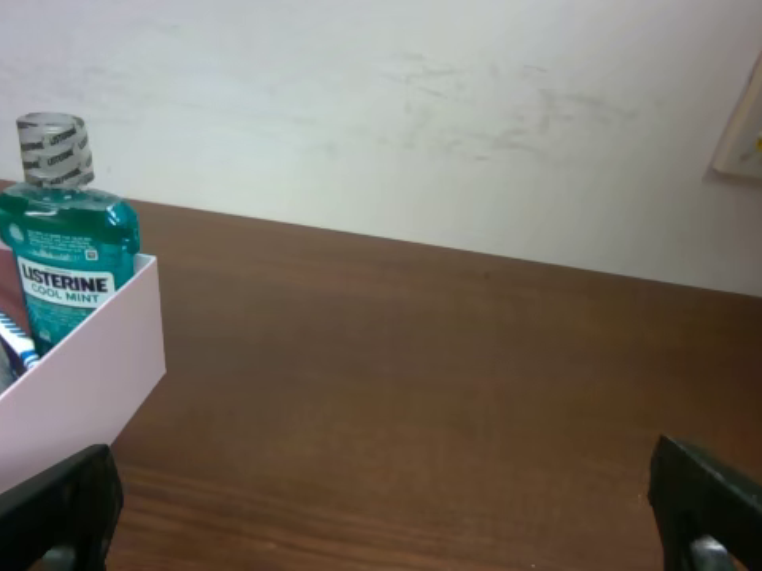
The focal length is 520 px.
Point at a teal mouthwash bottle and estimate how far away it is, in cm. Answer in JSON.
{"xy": [65, 222], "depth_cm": 27.7}
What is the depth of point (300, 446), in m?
0.32
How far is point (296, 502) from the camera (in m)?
0.29
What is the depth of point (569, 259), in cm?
62.1
